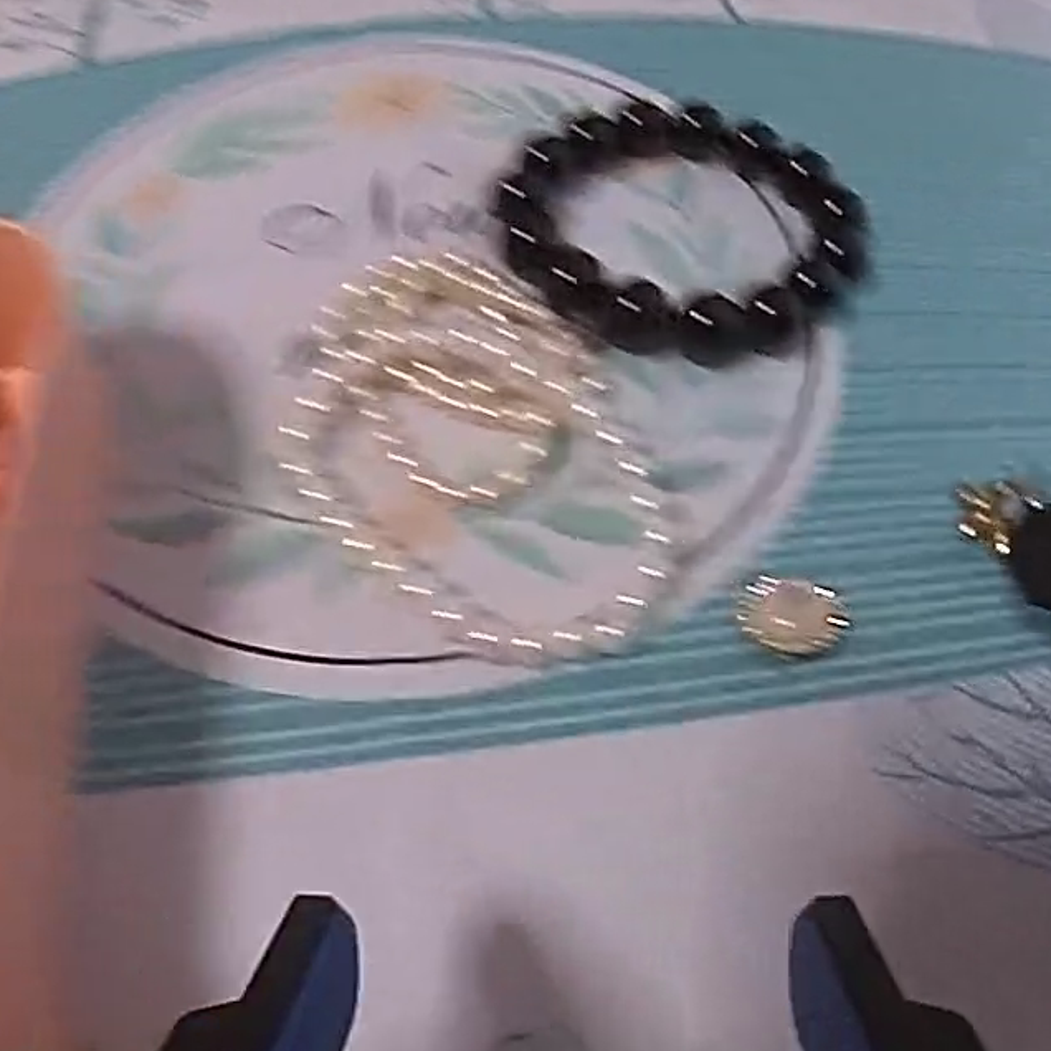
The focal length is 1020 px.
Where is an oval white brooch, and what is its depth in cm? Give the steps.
Pixel: (787, 617)
Endpoints: (738, 600), (844, 636)
Apparent span = √((844 - 738)² + (636 - 600)²) = 112 px
True span ≈ 2.1 cm
Depth = focal length · true span / apparent span = 1020 · 2.1 / 112 = 19.1 cm
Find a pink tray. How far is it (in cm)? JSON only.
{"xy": [9, 527], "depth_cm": 13.6}
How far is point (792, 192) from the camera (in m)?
0.239
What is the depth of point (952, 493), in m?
0.210
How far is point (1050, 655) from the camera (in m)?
0.195
